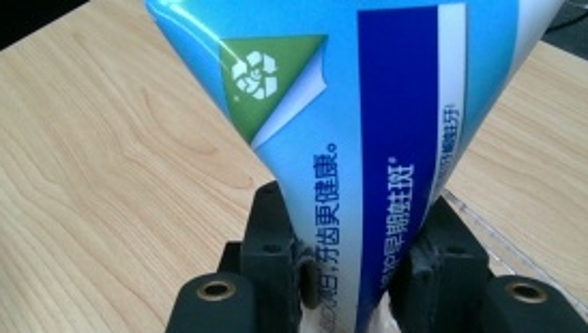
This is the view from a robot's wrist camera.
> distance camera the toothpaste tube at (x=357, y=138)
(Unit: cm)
6.8cm
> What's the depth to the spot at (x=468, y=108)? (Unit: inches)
2.6in
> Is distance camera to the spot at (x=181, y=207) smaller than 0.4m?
yes
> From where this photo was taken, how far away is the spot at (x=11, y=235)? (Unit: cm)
30.8cm
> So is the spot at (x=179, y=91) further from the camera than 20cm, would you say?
yes
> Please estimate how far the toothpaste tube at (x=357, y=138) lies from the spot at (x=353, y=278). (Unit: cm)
2.7cm
